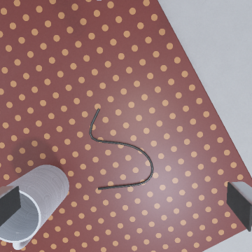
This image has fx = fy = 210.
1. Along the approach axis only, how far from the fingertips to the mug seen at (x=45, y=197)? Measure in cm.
18.9 cm.
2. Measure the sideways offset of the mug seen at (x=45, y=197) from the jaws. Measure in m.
0.132 m to the left.
